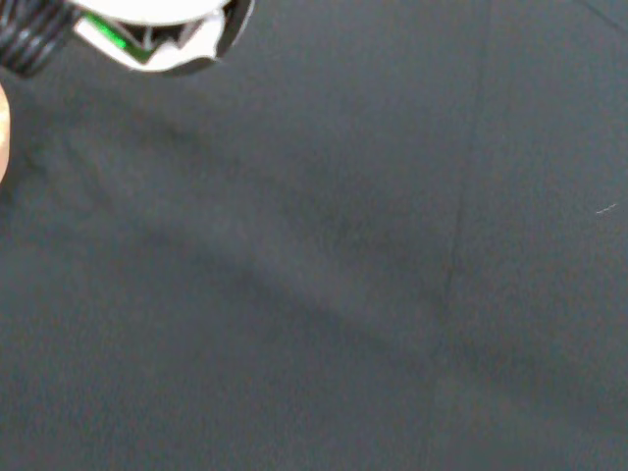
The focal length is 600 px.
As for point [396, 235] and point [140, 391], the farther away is point [396, 235].
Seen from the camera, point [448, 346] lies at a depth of 34.3 centimetres.
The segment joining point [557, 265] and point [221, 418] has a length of 25.9 centimetres.
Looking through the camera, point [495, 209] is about 40.8 centimetres away.
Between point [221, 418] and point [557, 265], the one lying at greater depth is point [557, 265].
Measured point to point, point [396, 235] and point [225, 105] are 12.6 centimetres apart.
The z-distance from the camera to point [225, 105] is 34.3 centimetres.
